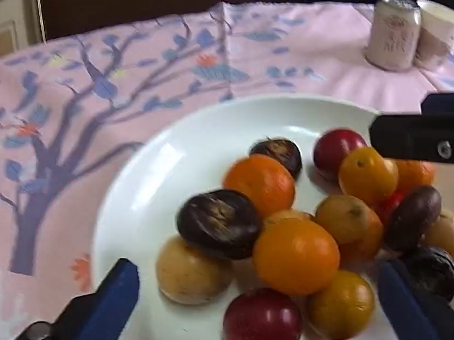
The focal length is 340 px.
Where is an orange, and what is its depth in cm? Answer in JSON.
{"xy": [296, 255], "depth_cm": 14.0}
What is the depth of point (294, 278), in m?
0.14
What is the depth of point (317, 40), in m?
0.44
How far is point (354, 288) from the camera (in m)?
0.15
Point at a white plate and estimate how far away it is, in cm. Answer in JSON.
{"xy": [132, 197], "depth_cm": 20.2}
